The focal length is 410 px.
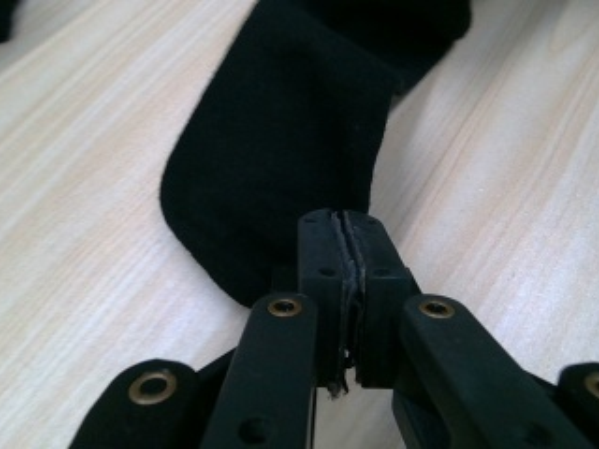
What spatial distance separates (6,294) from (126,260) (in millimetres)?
39

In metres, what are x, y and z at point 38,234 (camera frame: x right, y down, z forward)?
(-0.089, 0.004, 0.138)

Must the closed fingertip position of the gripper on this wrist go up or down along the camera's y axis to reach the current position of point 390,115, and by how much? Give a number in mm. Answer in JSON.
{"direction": "up", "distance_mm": 49}

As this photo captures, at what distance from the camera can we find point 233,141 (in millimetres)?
136

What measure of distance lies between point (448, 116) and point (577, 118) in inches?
1.81

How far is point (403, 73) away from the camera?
16.0 cm

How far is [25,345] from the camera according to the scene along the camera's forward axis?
121 mm

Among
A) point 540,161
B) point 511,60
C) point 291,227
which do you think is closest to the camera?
point 291,227

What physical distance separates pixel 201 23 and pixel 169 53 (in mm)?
22

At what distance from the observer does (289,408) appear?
0.050 m

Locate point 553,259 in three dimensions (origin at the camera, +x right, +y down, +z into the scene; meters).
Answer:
(0.077, 0.011, 0.123)

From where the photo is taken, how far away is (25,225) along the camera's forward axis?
14.0cm

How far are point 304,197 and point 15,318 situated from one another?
3.81 inches

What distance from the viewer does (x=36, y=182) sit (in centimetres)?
14.8

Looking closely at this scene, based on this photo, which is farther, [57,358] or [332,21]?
[332,21]

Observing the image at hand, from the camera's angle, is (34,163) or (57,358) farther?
(34,163)

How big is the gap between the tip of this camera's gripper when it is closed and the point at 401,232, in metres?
0.028

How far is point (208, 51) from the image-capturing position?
6.84 inches

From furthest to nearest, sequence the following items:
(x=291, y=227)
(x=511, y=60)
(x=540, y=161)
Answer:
1. (x=511, y=60)
2. (x=540, y=161)
3. (x=291, y=227)

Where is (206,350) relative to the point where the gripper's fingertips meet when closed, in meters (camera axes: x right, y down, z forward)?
(-0.037, 0.029, 0.003)

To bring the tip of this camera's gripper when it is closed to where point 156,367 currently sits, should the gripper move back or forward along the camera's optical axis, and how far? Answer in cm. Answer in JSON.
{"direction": "back", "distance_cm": 5.2}

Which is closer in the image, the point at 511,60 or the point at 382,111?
the point at 382,111

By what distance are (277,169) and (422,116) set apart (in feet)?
0.202

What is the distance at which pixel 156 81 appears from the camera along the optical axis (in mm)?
167

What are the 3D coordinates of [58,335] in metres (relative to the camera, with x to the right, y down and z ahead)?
(-0.072, 0.034, 0.122)

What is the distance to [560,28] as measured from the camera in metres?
0.167

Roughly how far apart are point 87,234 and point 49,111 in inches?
2.49
